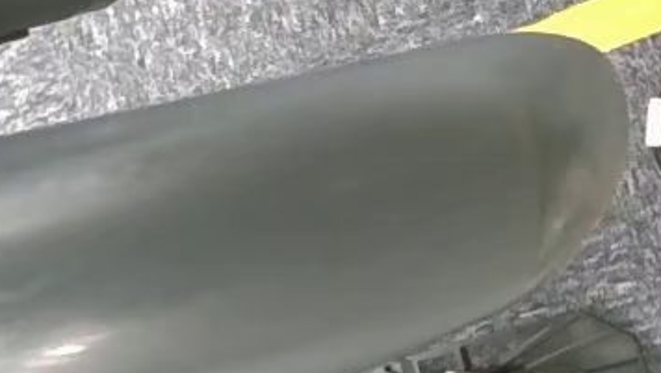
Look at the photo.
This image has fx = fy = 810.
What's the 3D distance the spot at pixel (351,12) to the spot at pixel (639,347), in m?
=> That's roughly 0.324 meters.
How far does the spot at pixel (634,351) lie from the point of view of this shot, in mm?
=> Approximately 521 millimeters.
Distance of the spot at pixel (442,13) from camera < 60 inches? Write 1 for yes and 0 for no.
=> 1
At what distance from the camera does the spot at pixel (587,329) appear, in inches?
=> The depth is 21.1 inches.
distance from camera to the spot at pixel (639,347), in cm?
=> The depth is 52.1 centimeters.
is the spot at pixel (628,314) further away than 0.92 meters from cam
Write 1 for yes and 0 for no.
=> 0
